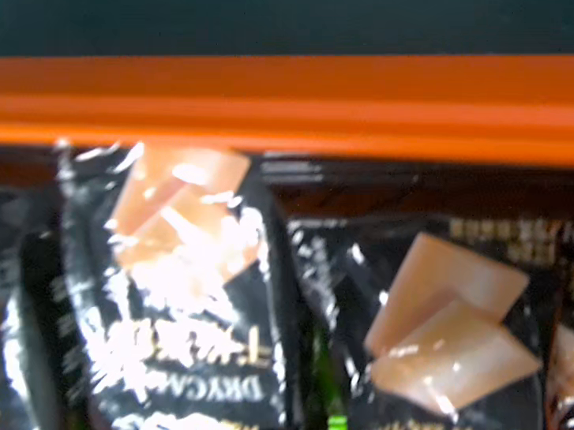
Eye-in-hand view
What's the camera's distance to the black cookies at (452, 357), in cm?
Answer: Estimated at 8.8 cm.
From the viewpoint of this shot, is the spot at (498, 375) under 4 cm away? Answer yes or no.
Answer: No.
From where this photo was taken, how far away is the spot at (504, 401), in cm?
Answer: Estimated at 8.7 cm.
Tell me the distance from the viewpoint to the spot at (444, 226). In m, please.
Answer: Estimated at 0.081 m.
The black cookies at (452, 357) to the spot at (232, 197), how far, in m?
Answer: Just about 0.045 m.
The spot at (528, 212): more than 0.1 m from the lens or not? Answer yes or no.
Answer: No.
